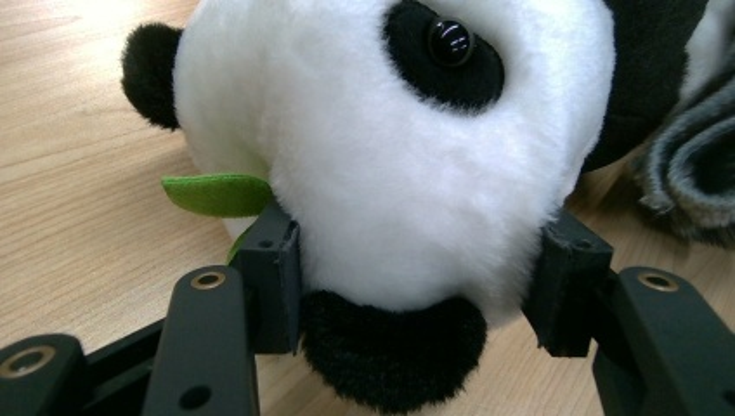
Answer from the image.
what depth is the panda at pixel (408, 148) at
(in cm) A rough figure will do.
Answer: I'd say 8 cm.
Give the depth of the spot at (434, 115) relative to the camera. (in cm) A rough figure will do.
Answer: Roughly 8 cm from the viewpoint.
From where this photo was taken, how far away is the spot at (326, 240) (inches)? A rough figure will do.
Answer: That's 3 in.
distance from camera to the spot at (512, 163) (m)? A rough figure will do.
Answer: About 0.08 m.
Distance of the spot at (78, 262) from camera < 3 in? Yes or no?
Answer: No.
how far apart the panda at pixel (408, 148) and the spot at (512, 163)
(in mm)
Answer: ~22 mm
